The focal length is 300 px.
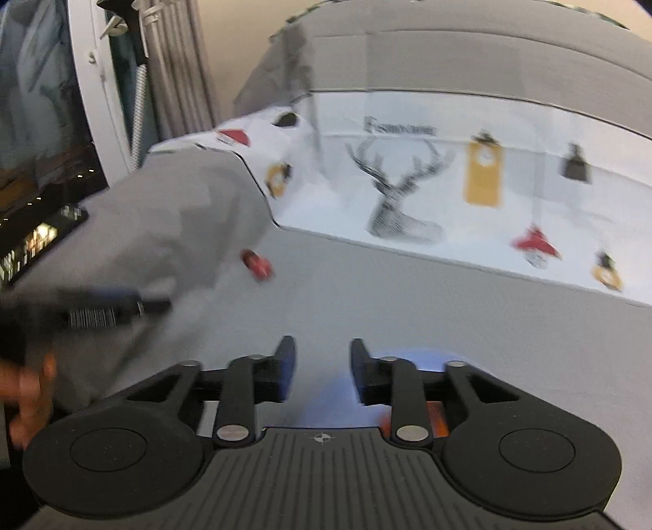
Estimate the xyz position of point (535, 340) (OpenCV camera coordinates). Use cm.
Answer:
(24.0, 7.7, 28.0)

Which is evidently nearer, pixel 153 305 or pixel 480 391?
pixel 480 391

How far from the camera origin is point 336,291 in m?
0.39

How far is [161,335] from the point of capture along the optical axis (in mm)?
347

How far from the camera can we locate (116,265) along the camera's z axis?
284 millimetres

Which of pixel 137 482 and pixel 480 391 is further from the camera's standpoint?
pixel 480 391

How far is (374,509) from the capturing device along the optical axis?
3.8 centimetres

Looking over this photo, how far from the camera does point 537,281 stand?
1.136 ft

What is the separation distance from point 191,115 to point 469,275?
2.990ft

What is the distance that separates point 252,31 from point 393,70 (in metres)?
0.55

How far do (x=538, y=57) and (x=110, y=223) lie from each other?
27.22 inches

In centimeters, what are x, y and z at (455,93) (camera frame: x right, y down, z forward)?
(22.5, -30.6, 42.3)

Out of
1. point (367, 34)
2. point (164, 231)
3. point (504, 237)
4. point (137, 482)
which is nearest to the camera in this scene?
point (137, 482)

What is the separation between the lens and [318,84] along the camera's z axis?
50.6 cm

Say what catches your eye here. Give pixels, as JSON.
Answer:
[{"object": "plate", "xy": [408, 355]}, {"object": "window", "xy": [49, 122]}]

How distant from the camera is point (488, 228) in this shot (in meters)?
0.42

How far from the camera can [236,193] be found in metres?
0.44

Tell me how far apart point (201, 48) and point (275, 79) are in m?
0.42
